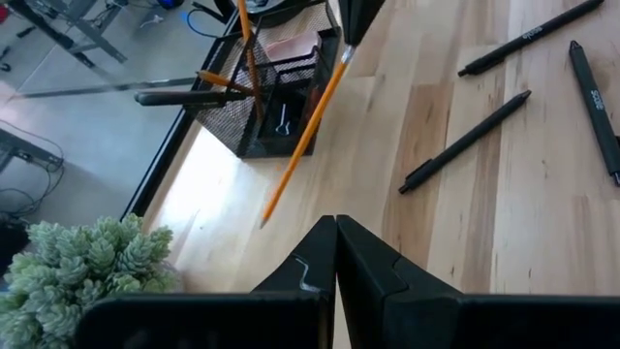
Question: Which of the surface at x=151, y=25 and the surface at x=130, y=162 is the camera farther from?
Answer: surface at x=151, y=25

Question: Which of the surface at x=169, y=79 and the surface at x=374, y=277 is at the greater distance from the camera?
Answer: surface at x=169, y=79

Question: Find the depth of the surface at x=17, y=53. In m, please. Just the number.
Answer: 3.87

